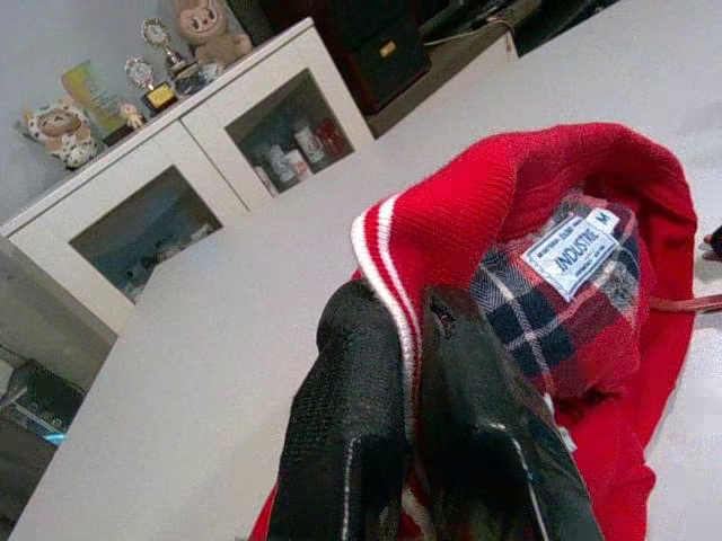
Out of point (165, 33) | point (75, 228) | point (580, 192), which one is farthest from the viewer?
point (165, 33)

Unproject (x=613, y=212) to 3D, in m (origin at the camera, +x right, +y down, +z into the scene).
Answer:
(0.088, -0.021, 0.160)

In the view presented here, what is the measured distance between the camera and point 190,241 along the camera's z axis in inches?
42.83

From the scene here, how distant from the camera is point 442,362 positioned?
6.6 cm

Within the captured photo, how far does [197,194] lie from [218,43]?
508mm

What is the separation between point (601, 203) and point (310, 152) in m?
1.120

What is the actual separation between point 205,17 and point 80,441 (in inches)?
44.03

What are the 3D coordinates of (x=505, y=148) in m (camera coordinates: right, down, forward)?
(0.034, -0.030, 0.110)

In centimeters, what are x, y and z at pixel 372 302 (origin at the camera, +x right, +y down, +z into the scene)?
(0.1, 0.5, 7.8)

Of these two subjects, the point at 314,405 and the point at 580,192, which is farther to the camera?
the point at 580,192

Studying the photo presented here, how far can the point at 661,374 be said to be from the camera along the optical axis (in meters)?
0.214

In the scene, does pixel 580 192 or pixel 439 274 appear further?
pixel 580 192

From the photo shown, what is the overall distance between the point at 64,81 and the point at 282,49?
1.809 ft

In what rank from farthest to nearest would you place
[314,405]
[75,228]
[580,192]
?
1. [75,228]
2. [580,192]
3. [314,405]

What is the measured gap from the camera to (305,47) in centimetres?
105.7

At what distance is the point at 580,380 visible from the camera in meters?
0.142

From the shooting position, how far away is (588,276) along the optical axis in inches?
5.44

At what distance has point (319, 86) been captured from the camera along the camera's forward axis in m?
1.097

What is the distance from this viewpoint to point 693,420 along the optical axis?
0.201 m

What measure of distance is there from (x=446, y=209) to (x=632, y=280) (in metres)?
0.095

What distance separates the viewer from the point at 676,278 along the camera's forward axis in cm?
22.7

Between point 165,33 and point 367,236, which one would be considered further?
point 165,33

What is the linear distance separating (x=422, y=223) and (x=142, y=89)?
1.358m
